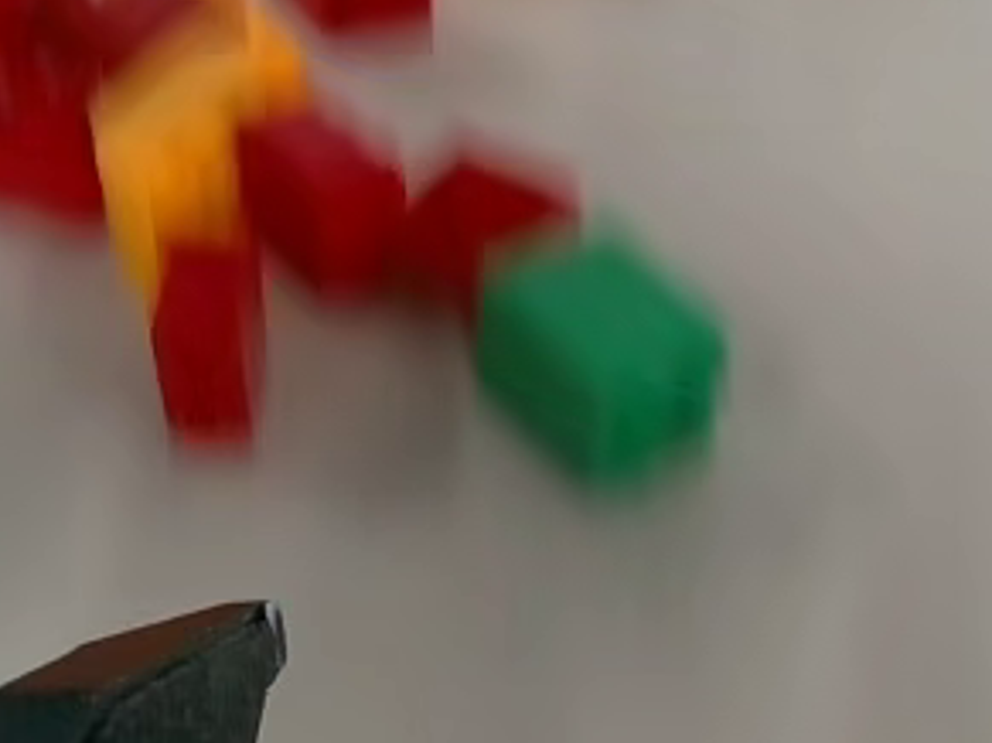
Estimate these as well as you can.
the green block located at (601, 356) est. width (inches): 2.0
